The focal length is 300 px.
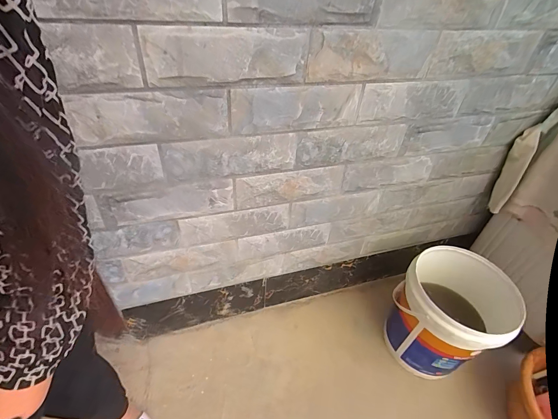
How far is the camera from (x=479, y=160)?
1.093 meters

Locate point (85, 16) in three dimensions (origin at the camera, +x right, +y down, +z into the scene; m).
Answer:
(-0.310, -0.310, 0.486)

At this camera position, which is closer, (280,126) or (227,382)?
(280,126)

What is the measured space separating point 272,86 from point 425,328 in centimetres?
85.2

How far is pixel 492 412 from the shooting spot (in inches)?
43.13

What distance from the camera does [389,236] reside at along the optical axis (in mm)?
1191

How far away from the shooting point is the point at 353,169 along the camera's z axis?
0.882m

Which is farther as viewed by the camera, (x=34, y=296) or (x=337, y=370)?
(x=337, y=370)

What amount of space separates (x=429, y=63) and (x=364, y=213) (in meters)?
0.479

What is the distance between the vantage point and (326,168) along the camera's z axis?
2.770 feet

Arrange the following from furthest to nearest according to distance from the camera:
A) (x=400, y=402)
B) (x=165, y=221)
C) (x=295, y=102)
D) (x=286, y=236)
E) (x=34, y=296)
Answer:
(x=400, y=402) > (x=286, y=236) > (x=165, y=221) > (x=295, y=102) > (x=34, y=296)

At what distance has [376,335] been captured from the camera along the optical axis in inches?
49.08

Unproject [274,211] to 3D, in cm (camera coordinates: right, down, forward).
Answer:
(-1.3, 0.6, 87.6)

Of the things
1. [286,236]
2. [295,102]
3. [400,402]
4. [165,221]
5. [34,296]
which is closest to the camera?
[34,296]

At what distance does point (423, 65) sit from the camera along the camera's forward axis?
0.759 metres

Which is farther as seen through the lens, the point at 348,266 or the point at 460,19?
the point at 348,266

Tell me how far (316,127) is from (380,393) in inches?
37.44

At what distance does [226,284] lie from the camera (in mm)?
1023

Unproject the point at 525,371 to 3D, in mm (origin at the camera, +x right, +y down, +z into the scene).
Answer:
(864, 567, 1061)

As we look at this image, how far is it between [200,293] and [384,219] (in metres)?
0.702

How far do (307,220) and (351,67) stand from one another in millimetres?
452

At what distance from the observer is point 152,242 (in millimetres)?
813

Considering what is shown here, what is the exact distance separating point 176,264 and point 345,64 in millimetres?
696
